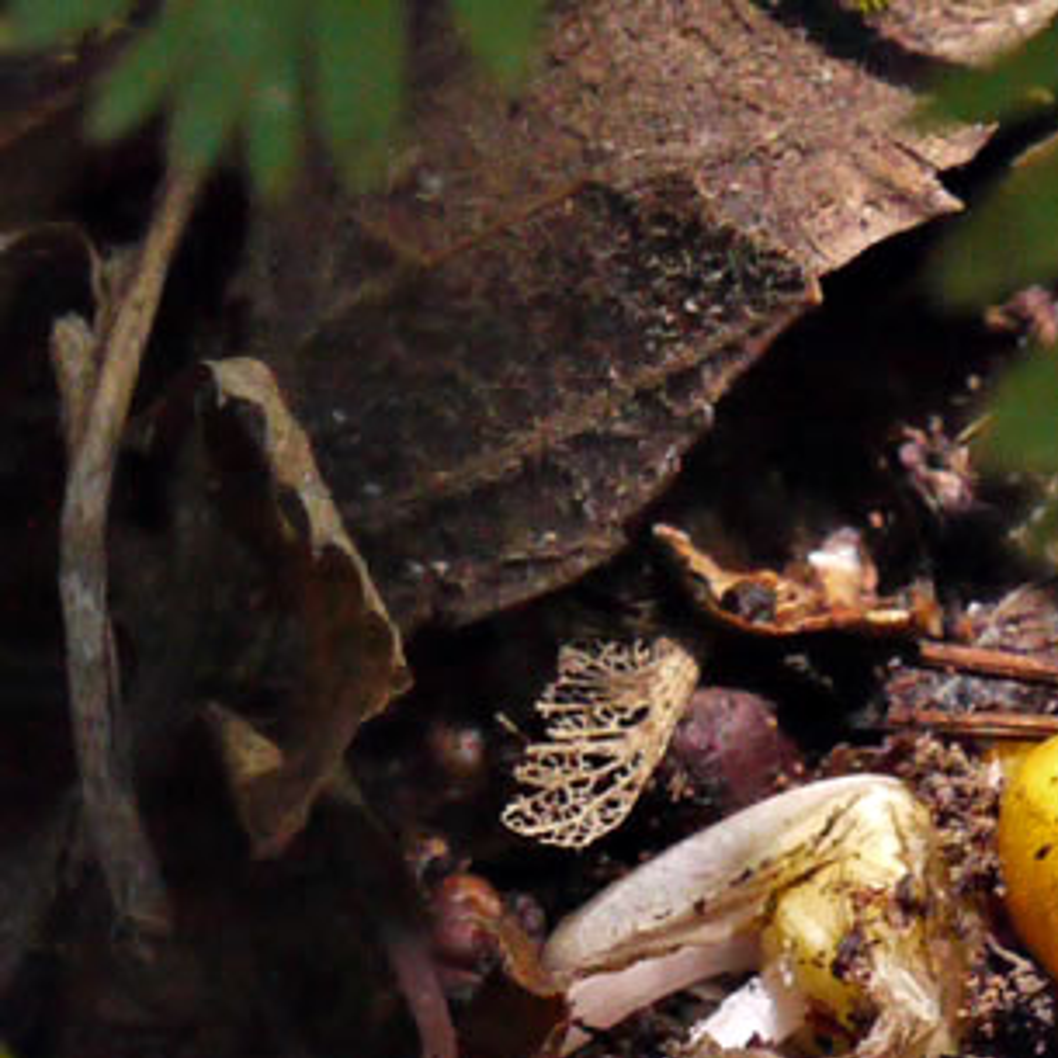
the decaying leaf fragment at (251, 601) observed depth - 106 millimeters
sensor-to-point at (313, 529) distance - 99 millimeters
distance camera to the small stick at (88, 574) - 103 millimeters
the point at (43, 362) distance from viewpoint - 109 millimeters
